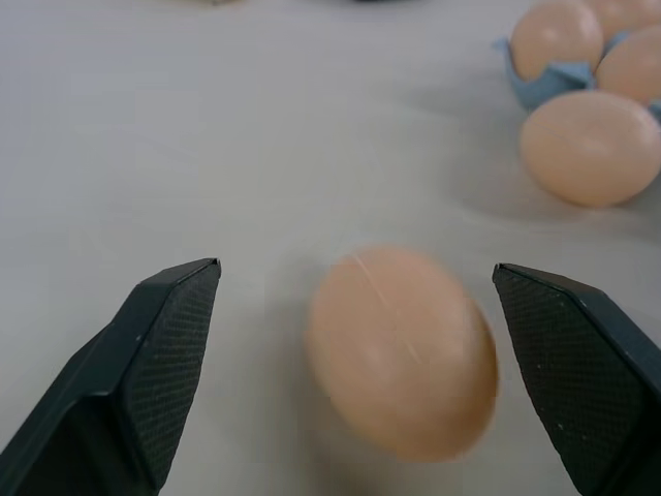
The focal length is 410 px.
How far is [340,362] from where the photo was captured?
0.090 m

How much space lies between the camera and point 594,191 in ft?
0.490

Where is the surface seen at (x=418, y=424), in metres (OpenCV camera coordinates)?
(0.018, 0.035, 0.080)

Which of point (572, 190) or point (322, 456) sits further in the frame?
point (572, 190)

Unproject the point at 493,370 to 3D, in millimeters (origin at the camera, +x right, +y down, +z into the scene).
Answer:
(36, 26, 88)

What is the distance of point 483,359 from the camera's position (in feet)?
0.286

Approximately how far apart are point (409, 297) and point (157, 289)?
0.053 m

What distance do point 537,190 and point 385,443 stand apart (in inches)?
5.34

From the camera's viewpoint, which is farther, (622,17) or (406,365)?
(622,17)

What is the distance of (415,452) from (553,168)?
0.396ft

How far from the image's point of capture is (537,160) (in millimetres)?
157

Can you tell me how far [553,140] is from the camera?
0.494 ft

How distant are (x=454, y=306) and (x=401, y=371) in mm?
21

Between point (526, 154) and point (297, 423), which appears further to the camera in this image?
point (526, 154)

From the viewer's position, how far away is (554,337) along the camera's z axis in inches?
2.99

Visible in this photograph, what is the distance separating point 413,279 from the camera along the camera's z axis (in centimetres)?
9.6

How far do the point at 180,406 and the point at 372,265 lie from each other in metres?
0.052

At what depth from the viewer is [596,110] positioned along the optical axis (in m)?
0.146

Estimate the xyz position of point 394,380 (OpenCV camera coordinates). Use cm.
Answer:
(1.3, 2.6, 8.2)

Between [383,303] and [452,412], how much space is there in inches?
1.04

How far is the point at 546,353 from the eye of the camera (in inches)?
3.05
